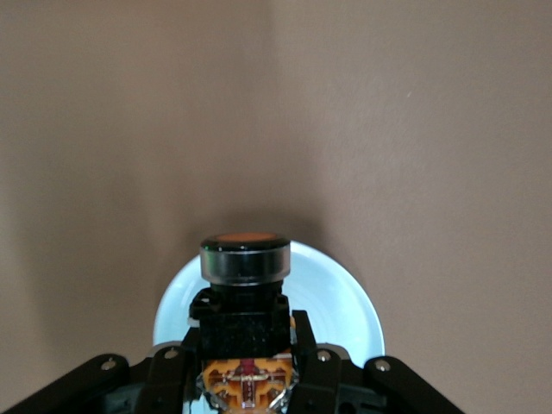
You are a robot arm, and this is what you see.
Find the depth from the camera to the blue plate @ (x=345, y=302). 26 cm
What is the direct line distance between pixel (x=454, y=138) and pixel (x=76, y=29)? 32 cm
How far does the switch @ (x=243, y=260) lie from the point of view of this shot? 13 cm
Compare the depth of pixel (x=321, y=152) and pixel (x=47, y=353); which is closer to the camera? pixel (x=321, y=152)
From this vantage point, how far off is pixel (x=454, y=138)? 25 cm
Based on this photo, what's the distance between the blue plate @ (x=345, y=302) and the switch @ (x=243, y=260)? 16 cm
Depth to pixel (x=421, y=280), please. 27 cm
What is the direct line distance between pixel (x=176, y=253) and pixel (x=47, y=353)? 16 cm
